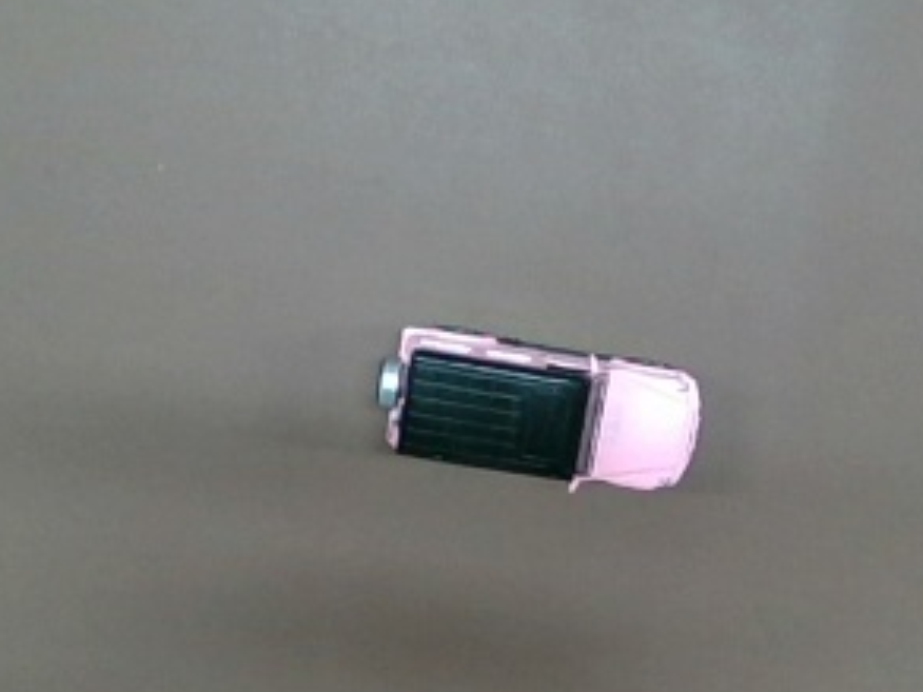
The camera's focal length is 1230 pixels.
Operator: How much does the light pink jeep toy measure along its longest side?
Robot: approx. 5.0 in
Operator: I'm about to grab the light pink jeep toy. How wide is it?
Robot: approx. 1.9 in
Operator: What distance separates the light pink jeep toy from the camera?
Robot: approx. 18.5 in
